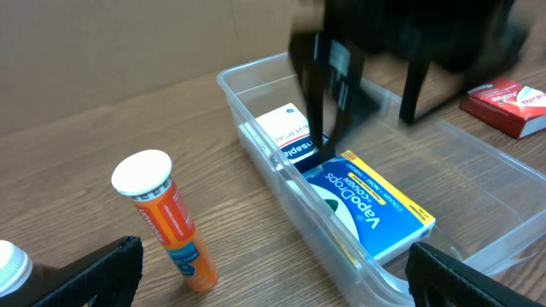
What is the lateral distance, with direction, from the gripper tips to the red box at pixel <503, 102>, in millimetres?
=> 292 millimetres right, roughly.
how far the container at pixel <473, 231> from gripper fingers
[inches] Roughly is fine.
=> 10 inches away.
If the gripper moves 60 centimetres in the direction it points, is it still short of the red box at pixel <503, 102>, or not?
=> No.
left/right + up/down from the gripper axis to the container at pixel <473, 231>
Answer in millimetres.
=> Move the gripper 183 millimetres right and 102 millimetres down.
